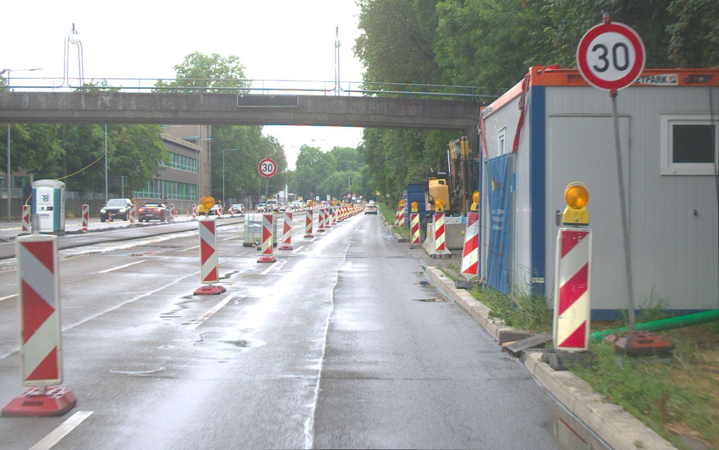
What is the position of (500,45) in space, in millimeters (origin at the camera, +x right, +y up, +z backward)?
(4034, 4871, -36110)

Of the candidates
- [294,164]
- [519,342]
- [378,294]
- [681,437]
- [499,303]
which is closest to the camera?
[681,437]

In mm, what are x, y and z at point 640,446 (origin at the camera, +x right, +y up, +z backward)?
(1665, -1314, -7539)

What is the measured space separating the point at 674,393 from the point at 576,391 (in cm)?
92

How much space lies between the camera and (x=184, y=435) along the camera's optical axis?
28.1 ft

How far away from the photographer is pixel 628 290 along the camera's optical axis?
46.6 feet

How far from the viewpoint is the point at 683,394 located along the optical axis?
9024 millimetres

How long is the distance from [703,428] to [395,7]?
195 ft

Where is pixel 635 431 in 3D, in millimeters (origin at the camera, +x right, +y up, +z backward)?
(1739, -1309, -8020)

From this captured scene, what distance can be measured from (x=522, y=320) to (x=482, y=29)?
2378 cm

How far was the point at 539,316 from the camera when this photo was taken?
14.2 metres

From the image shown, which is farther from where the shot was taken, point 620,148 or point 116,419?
point 620,148

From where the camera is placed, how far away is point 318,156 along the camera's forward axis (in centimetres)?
4118

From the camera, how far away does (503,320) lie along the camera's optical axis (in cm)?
1445

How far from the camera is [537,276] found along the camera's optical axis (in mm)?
14743

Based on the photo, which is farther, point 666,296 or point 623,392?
point 666,296

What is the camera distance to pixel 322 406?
31.6ft

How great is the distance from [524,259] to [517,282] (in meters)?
0.62

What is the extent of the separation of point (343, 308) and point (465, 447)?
35.1 ft

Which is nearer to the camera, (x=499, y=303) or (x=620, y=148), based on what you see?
(x=620, y=148)

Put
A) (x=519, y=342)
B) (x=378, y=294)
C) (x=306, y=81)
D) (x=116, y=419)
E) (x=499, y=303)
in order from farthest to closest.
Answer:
(x=306, y=81) > (x=378, y=294) > (x=499, y=303) > (x=519, y=342) > (x=116, y=419)

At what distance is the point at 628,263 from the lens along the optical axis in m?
14.1

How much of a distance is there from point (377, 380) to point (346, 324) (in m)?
4.85
